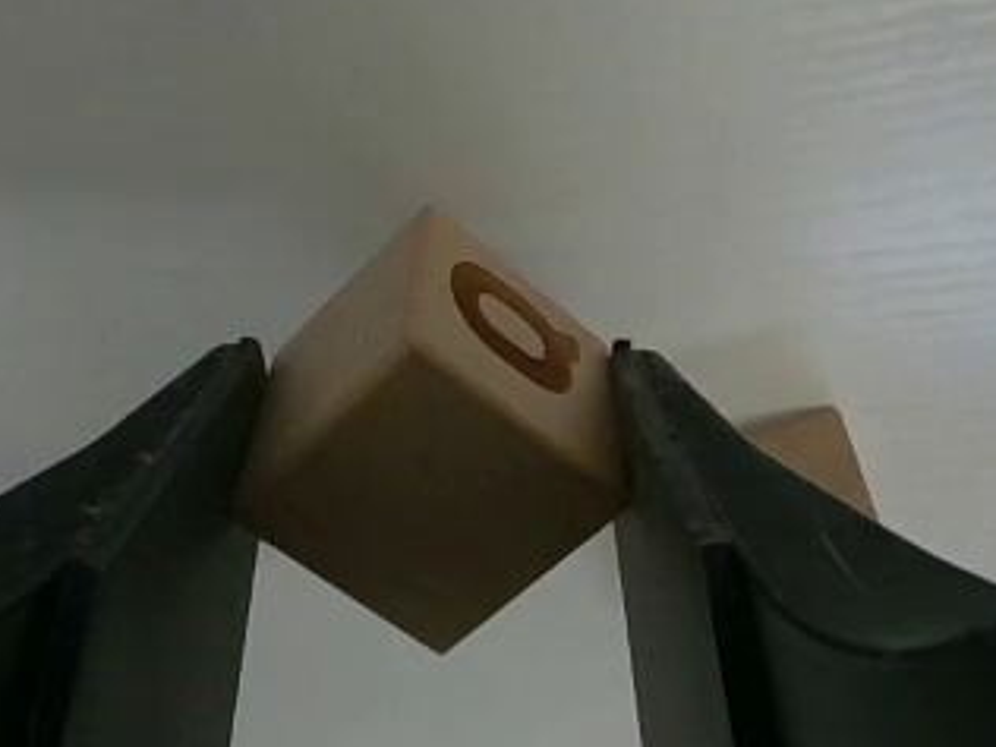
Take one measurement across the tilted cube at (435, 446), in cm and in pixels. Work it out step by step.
Actual size ≈ 3.8 cm
Endpoints: (324, 579), (553, 306)
Apparent size = √((553 − 324)² + (579 − 306)²) = 356 px
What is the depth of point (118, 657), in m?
0.087
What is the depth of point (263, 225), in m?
0.178
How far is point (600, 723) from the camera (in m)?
0.213
